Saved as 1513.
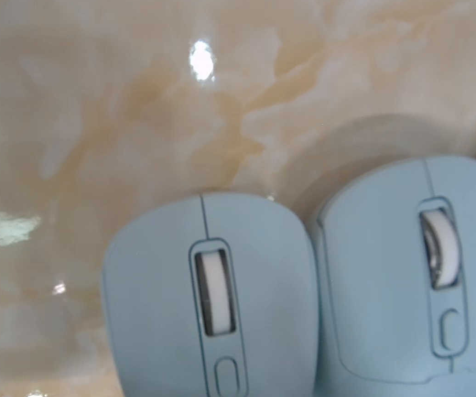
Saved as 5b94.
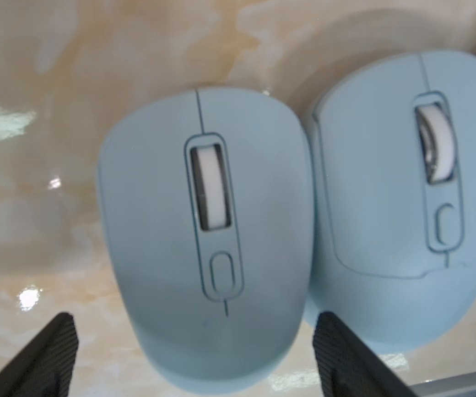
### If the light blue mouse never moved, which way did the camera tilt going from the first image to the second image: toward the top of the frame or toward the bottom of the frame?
toward the bottom of the frame

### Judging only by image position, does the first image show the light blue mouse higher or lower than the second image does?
lower

